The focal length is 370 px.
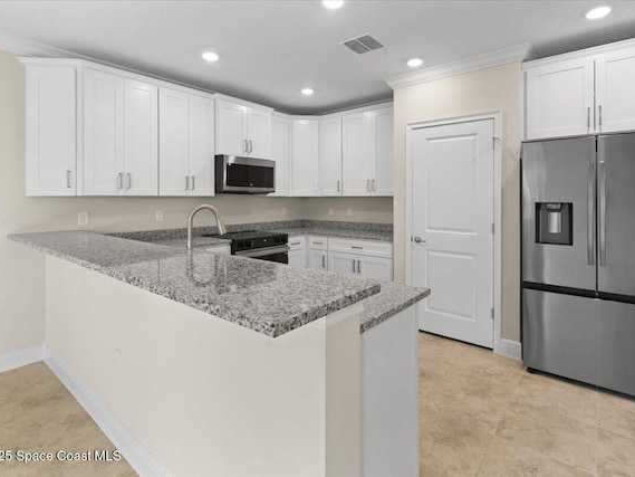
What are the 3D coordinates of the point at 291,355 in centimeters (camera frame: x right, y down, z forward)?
(-7, 34, 108)

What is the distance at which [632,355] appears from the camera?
7.88 ft

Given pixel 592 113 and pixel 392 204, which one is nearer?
pixel 592 113

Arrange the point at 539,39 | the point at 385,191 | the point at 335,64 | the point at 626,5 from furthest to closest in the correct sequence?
the point at 385,191, the point at 335,64, the point at 539,39, the point at 626,5

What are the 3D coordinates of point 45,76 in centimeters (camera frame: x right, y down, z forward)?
(-210, -125, 291)

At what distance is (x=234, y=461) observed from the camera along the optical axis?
4.37 ft

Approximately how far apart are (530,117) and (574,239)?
42.8 inches

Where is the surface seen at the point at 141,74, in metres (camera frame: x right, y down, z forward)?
(-1.68, -1.57, 3.58)

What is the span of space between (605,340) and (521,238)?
0.89 m

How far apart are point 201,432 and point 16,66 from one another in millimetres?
3171

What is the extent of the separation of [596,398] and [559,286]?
30.3 inches

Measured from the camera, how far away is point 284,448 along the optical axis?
3.71 feet

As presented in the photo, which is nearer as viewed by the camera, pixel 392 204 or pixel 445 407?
pixel 445 407

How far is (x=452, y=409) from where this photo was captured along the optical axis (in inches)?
92.4

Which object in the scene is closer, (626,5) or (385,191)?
(626,5)

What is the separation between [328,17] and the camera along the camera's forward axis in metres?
2.54

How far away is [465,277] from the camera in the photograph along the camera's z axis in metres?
3.40

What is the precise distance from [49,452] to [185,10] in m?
2.74

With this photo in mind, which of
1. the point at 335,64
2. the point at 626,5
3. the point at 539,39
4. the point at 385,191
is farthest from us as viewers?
the point at 385,191

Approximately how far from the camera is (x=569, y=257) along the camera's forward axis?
8.62 ft

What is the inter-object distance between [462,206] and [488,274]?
0.65m

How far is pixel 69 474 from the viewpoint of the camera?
6.08ft

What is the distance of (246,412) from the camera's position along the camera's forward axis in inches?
50.2
